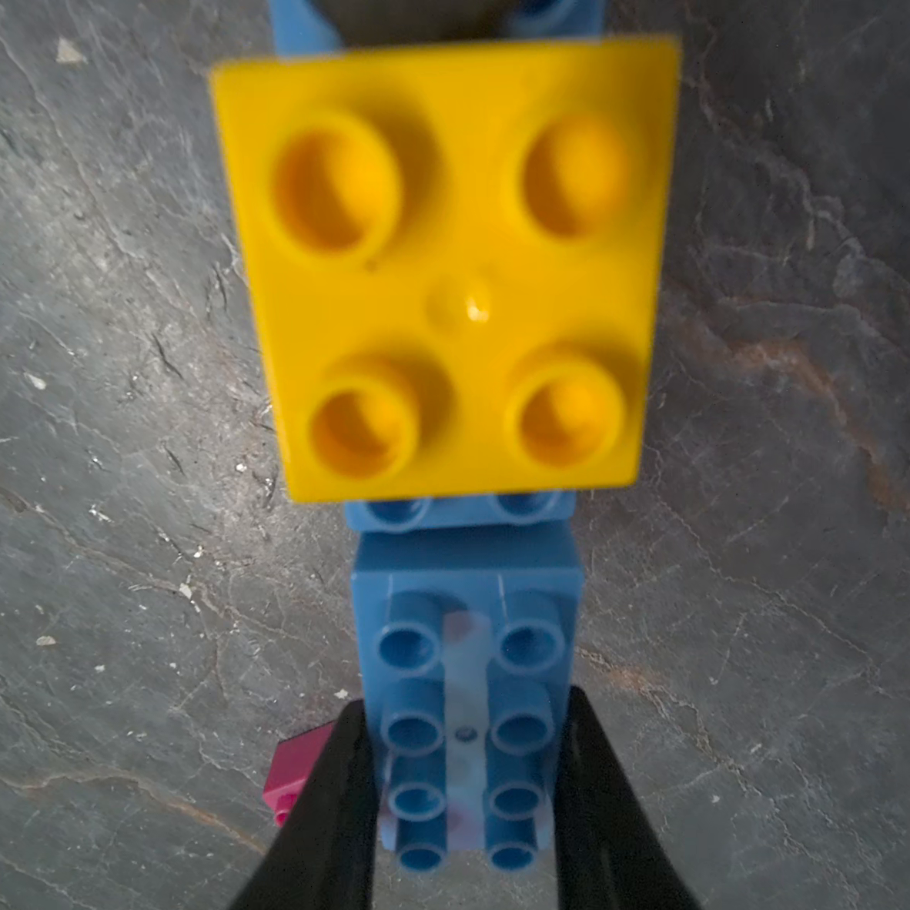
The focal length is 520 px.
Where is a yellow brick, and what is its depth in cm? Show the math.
Position in the image: (450, 181)
Edges: (249, 280), (660, 259)
Span in the image = √((660 - 249)² + (280 - 259)²) = 412 px
Real span ≈ 3.3 cm
Distance = focal length × real span / span in the image = 520 × 3.3 / 412 = 4.2 cm
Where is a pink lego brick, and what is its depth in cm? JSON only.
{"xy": [296, 752], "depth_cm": 18.8}
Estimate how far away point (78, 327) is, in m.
0.14
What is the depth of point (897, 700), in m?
0.19
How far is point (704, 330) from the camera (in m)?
0.14
